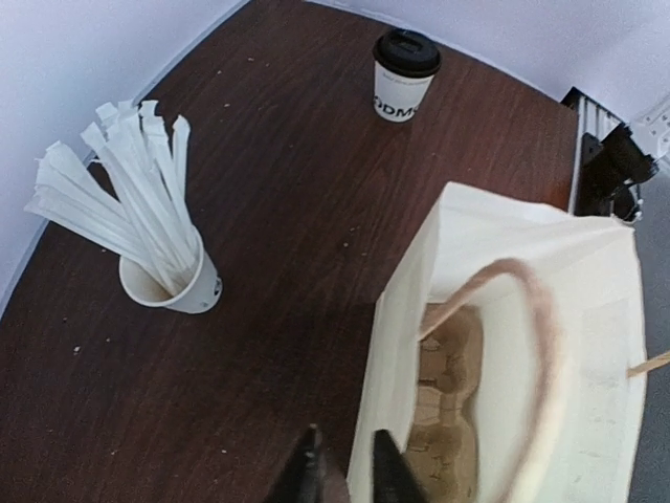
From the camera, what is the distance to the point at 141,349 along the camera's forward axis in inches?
14.56

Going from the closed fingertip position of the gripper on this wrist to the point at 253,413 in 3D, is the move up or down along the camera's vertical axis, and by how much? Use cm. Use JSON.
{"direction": "down", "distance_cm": 11.4}

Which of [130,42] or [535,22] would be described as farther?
[535,22]

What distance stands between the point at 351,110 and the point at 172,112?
0.931 feet

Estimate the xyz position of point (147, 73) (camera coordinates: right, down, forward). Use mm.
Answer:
(-352, -336, 501)

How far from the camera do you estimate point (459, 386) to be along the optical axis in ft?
1.041

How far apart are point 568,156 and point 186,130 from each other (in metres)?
0.568

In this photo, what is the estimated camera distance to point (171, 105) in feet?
1.593

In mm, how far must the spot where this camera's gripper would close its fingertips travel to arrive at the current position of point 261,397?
302

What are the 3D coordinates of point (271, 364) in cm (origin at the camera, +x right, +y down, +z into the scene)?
(-8.1, 11.3, 37.6)

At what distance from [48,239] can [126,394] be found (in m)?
0.274

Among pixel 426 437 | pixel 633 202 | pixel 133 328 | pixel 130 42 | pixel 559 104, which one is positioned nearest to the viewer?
pixel 426 437

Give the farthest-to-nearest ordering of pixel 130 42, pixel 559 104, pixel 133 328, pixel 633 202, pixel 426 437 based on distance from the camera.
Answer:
1. pixel 559 104
2. pixel 633 202
3. pixel 130 42
4. pixel 133 328
5. pixel 426 437

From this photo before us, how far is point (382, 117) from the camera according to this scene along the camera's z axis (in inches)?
19.25

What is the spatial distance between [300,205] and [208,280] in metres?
0.156

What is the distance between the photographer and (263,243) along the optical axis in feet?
1.376

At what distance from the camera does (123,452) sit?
0.328m

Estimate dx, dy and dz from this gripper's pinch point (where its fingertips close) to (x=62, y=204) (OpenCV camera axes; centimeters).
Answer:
(-21.0, -9.5, 10.8)

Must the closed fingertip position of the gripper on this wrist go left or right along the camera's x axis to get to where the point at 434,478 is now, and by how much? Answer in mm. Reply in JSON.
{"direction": "right", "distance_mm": 85}

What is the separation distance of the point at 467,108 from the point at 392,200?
8.87 inches

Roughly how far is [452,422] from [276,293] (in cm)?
23.7

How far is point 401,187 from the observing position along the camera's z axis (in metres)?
0.453

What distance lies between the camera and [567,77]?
53.6 cm

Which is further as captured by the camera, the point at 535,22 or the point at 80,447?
the point at 535,22

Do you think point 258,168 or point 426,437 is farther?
point 258,168

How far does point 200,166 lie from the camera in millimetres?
451

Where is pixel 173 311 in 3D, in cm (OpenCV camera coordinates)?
(-20.5, 6.0, 38.8)
